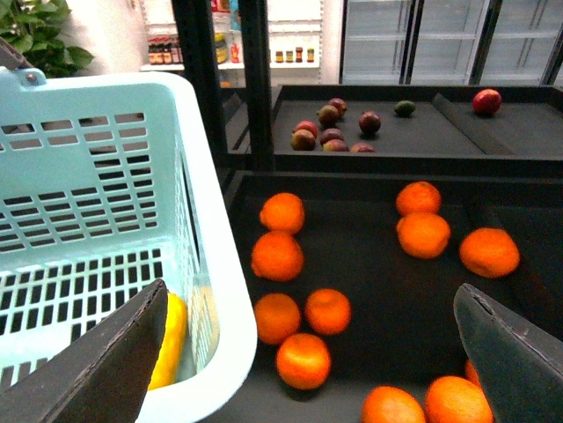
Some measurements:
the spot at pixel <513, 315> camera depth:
8.5 centimetres
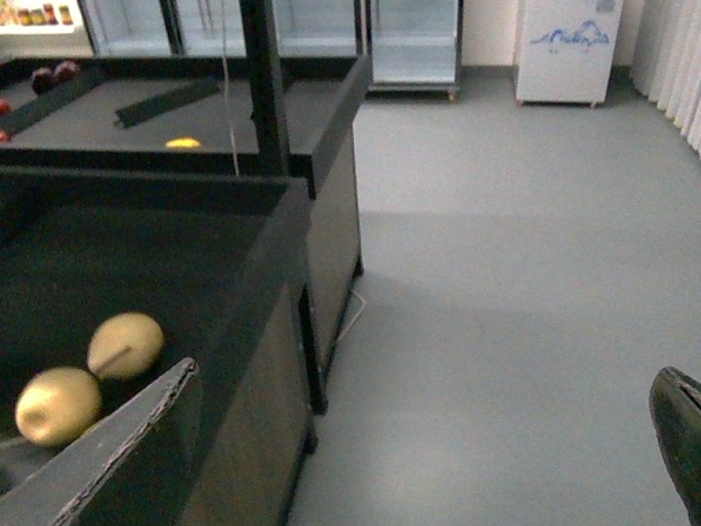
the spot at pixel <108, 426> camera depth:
8.1 centimetres
